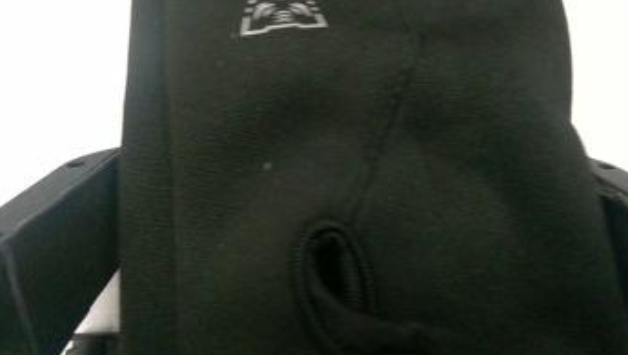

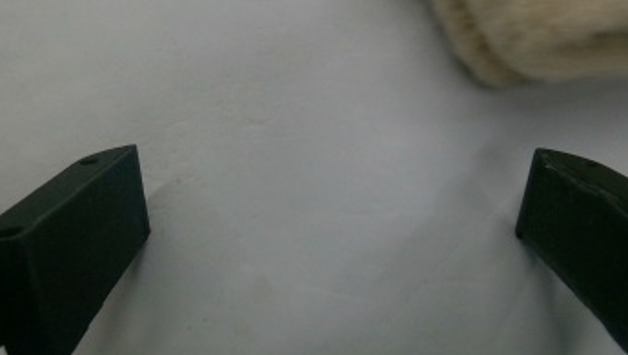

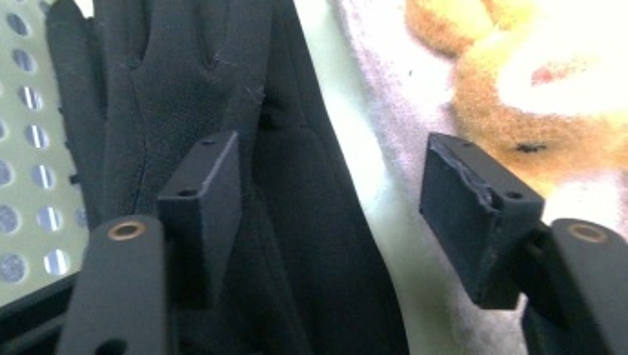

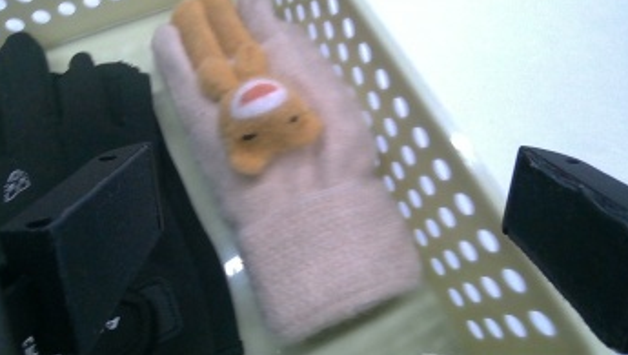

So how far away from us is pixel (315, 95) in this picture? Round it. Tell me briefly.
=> The camera sees pixel (315, 95) at a depth of 18 cm.
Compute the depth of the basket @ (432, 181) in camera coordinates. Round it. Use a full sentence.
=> The z-distance from the camera to the basket @ (432, 181) is 16 cm.
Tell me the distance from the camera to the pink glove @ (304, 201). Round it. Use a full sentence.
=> From where the picture was taken, the pink glove @ (304, 201) is about 17 cm away.
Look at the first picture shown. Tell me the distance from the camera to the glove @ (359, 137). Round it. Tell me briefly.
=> The glove @ (359, 137) sits 7 cm from the camera.
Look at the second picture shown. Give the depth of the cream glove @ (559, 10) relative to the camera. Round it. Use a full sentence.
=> Looking through the camera, the cream glove @ (559, 10) is about 10 cm away.
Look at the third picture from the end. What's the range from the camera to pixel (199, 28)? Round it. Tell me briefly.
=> Pixel (199, 28) lies at roughly 12 cm from the camera.
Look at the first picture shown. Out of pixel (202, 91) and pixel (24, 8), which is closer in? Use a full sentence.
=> Measured from the camera, the closer of pixel (202, 91) and pixel (24, 8) is pixel (202, 91).
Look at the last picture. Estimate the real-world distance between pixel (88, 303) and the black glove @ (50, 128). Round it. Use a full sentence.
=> In the real scene, pixel (88, 303) and the black glove @ (50, 128) are separated by 16 cm, point to point.
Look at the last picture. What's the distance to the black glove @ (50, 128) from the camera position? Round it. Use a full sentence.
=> Relative to the camera, the black glove @ (50, 128) sits at a depth of 20 cm.
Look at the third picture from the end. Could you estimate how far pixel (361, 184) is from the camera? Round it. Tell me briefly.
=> Pixel (361, 184) has a depth from the camera of 10 cm.
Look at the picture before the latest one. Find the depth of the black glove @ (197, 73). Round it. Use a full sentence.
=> In camera coordinates, the black glove @ (197, 73) has a depth of 14 cm.
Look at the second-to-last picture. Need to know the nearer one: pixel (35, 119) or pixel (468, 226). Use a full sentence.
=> Between pixel (468, 226) and pixel (35, 119), the nearer to the camera turns out to be pixel (468, 226).
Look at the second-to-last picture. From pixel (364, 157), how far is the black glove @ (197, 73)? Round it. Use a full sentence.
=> The black glove @ (197, 73) lies at a distance from pixel (364, 157) of about 7 cm.
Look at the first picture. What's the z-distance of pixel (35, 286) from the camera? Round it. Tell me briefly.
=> Pixel (35, 286) appears at a camera distance of 6 cm.
